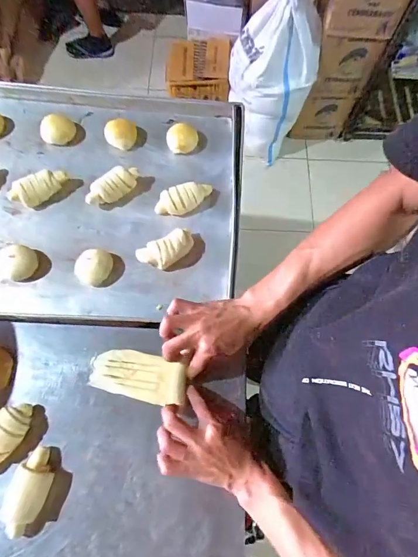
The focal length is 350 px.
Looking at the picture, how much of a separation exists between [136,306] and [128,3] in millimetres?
2079

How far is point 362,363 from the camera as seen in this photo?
0.286m

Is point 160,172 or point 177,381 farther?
point 160,172

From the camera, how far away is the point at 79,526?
0.455 m

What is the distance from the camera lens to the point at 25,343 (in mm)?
523

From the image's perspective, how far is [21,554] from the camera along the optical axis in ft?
1.441

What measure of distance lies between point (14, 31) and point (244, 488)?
2311 mm

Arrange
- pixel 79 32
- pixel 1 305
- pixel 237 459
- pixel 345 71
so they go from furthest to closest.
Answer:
pixel 79 32 > pixel 345 71 > pixel 1 305 > pixel 237 459

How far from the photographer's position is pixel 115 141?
64.4 cm

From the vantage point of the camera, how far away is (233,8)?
4.671 ft

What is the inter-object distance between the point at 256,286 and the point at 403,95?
162.4 centimetres

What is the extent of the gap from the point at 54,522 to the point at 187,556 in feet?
0.582

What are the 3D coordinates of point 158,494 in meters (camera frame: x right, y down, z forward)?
(-0.066, 0.286, 0.463)

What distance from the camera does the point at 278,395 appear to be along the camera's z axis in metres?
0.434

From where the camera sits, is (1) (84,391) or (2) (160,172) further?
(2) (160,172)

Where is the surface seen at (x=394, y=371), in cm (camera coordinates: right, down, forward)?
(12.9, 6.4, 24.4)

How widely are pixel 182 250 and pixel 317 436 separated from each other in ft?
1.035

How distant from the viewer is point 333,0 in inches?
46.85

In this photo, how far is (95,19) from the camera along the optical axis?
6.199 ft

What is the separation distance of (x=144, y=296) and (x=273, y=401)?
24.3cm

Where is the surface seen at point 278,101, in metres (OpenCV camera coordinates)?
(0.280, -0.714, 1.415)

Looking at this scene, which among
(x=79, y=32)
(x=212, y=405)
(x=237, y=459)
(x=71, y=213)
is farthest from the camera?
(x=79, y=32)

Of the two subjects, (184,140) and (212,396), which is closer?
(212,396)
